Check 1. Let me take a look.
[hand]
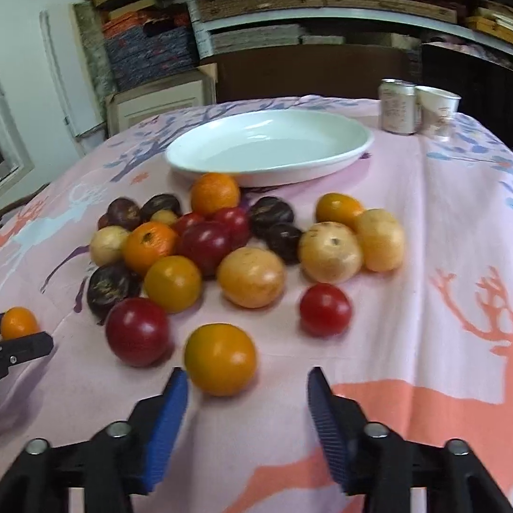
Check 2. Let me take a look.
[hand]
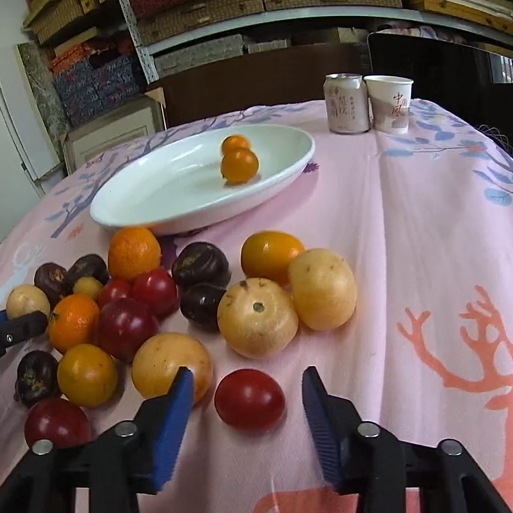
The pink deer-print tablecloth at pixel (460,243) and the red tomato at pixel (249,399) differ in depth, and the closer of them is the red tomato.
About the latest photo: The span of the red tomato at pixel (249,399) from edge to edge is 3 cm.
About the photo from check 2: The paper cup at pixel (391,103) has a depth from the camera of 30 cm.
